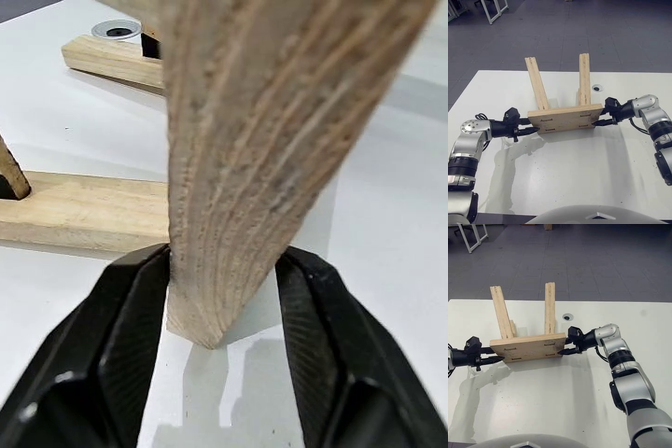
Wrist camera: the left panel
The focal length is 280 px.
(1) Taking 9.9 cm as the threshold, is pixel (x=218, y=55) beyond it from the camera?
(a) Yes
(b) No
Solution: b
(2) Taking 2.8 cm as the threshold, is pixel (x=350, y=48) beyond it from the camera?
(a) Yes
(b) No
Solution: a
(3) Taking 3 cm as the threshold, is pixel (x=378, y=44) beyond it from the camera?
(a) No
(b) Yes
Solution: b
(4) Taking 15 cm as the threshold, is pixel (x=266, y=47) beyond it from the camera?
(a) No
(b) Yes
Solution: a
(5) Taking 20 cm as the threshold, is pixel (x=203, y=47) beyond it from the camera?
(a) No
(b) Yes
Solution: a
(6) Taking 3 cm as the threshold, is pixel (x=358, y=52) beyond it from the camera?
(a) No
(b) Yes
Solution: b
